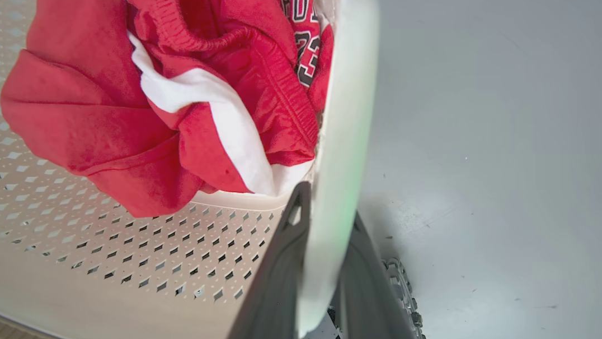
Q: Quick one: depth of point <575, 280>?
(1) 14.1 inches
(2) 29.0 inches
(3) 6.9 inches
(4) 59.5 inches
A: 1
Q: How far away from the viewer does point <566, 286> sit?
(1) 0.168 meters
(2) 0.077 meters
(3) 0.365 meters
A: 3
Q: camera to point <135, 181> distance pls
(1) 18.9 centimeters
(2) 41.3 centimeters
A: 1
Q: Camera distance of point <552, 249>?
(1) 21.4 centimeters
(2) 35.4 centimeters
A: 2
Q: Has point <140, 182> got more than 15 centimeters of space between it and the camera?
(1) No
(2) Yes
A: 2
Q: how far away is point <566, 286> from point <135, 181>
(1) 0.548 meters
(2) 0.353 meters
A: 1
